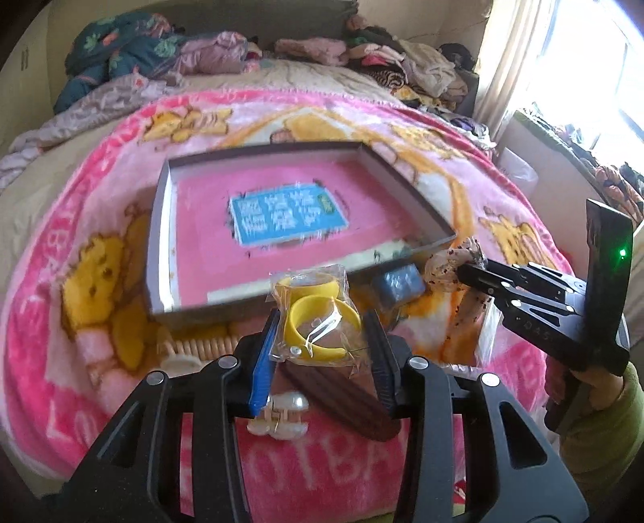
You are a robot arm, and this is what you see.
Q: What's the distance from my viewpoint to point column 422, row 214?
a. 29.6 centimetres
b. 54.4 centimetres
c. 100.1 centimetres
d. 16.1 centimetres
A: a
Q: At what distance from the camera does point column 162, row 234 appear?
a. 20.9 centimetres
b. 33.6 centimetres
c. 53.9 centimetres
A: a
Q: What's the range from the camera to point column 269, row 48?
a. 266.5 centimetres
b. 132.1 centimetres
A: b
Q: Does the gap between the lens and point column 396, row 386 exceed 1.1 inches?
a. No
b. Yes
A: b
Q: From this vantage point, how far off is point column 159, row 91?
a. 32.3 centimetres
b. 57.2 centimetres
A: b
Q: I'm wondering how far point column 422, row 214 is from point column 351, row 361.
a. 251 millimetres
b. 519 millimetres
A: a
